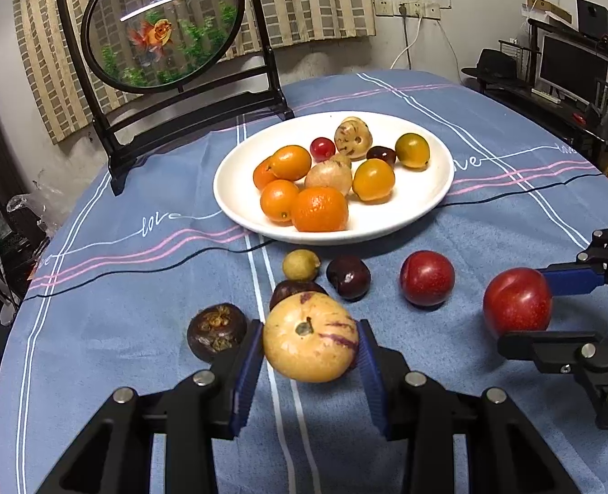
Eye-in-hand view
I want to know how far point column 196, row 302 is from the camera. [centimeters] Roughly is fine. Roughly 21 centimeters from the viewpoint.
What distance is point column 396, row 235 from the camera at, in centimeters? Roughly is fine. It's 23 centimeters away.
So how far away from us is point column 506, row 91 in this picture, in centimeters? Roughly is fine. Its depth is about 84 centimeters.
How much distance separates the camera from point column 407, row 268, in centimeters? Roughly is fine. About 17 centimeters.
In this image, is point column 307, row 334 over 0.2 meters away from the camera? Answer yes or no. no
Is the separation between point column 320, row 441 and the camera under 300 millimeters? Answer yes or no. yes
